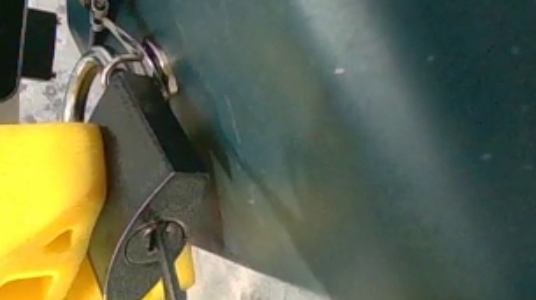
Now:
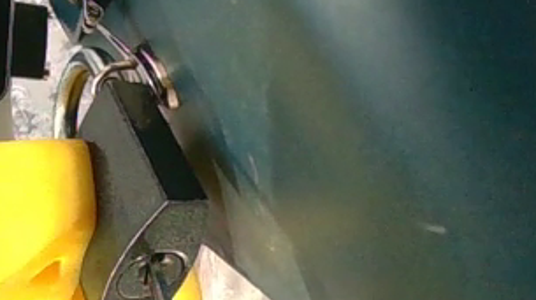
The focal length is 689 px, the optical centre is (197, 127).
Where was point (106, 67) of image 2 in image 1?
moved
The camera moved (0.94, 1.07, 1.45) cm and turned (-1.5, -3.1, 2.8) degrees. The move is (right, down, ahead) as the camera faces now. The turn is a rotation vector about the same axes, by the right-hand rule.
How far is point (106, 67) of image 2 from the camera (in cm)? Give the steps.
Same point in image 1: it moved, so can't triangulate
Estimated depth ≈ 11.4 cm
